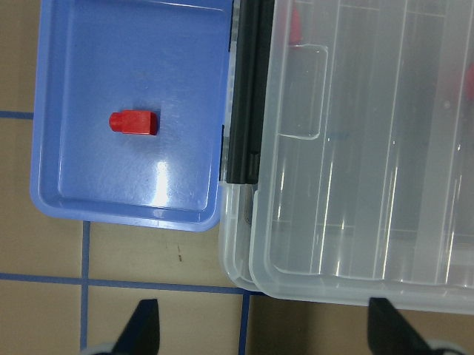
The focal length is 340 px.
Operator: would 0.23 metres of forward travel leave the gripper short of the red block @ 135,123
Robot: Yes.
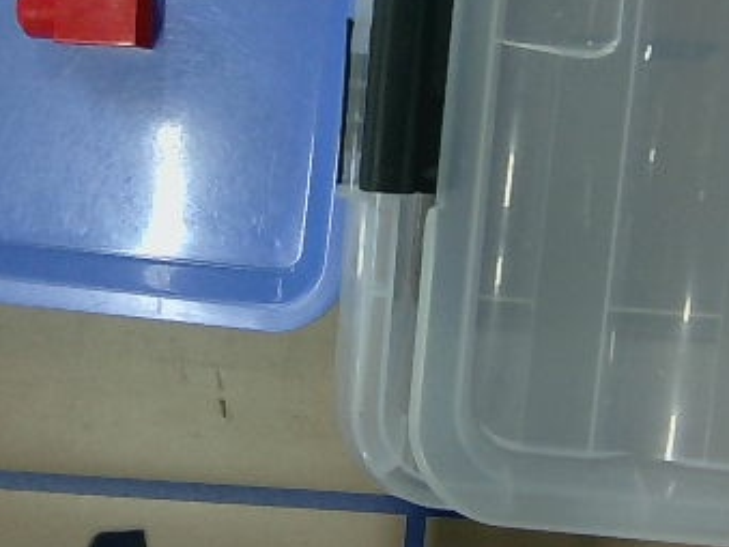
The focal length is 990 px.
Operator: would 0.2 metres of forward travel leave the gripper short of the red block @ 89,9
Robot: Yes.
